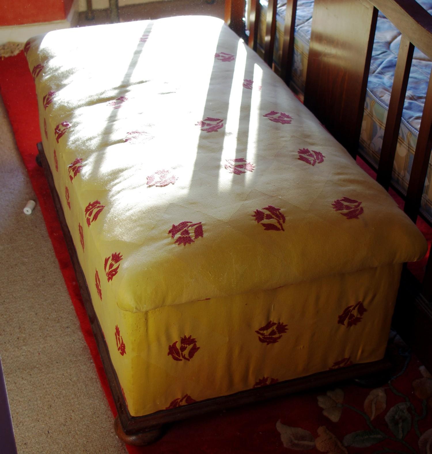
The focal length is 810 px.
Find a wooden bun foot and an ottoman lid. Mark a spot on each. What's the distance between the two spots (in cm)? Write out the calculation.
Wooden bun foot: at (138, 436), depth ≈ 157.2 cm
Ottoman lid: at (200, 166), depth ≈ 161.9 cm
Offset across the image ≈ 53.8 cm
Depth offset = 161.9 - 157.2 = 4.7 cm
Straight-line distance = √(offset across the image² + depth offset²) = √(53.8² + 4.7²) = 54.0 cm
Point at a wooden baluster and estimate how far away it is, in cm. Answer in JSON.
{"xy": [394, 112], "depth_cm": 164.4}
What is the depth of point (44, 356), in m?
1.790
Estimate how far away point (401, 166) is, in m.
1.755
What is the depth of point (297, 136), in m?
1.727
